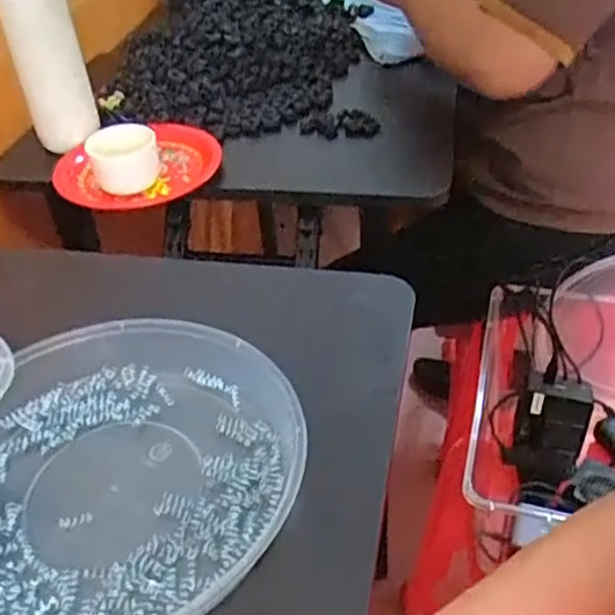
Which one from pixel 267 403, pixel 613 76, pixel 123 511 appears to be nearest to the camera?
pixel 123 511

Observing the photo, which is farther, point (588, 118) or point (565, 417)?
point (588, 118)

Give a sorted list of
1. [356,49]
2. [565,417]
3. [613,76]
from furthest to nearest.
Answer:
1. [356,49]
2. [613,76]
3. [565,417]

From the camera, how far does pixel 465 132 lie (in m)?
0.863

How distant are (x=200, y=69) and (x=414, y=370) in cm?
87.3

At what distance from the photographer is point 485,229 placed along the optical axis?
940mm

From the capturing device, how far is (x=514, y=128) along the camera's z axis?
0.863 m

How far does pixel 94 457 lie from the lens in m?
0.469

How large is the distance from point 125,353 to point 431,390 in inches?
43.92

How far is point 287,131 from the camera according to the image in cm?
82.2

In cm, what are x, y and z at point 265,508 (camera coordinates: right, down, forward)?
(-2.5, 11.8, 42.1)

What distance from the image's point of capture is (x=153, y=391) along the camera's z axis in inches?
19.83

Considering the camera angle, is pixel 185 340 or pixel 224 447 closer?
pixel 224 447

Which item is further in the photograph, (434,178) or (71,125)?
(434,178)

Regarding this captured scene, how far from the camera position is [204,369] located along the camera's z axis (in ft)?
1.678

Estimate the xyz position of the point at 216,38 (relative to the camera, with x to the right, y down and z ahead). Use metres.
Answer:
(-0.117, -0.347, 0.925)

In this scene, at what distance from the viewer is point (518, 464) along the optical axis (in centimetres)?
75.6

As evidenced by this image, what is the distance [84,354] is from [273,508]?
0.618 feet

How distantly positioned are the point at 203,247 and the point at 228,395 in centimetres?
41.9

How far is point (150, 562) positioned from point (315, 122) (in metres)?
0.553

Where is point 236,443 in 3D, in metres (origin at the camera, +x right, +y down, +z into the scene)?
(-0.046, 0.089, 0.467)

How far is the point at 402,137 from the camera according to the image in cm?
86.1

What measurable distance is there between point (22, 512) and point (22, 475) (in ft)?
0.110
